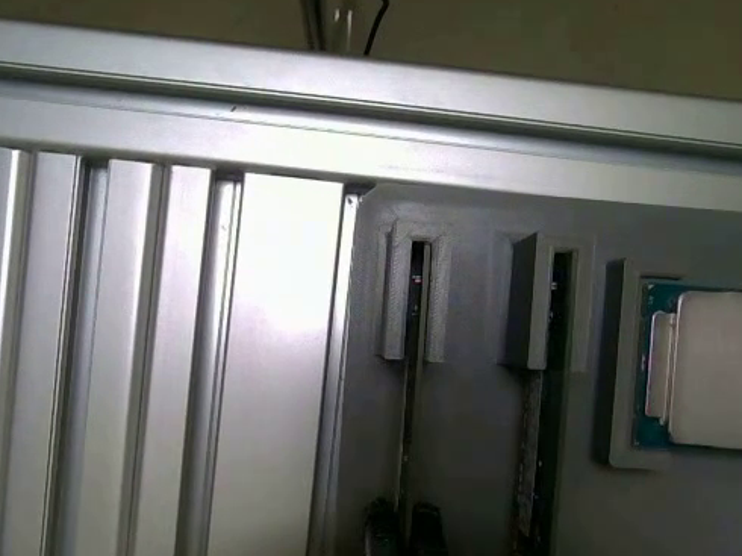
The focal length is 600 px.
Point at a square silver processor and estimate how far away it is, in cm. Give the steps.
Position in the image: (736, 365)
Edges: (731, 447), (741, 293)
Size in pixels = sqrt((741 - 731)^2 + (447 - 293)^2) = 154 px
Actual size: about 4.1 cm
Distance from the camera = focal length * actual size / size in pixels = 600 * 4.1 / 154 = 16.0 cm
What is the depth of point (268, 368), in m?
0.179
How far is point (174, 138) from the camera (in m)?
0.176
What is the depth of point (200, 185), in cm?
17.8
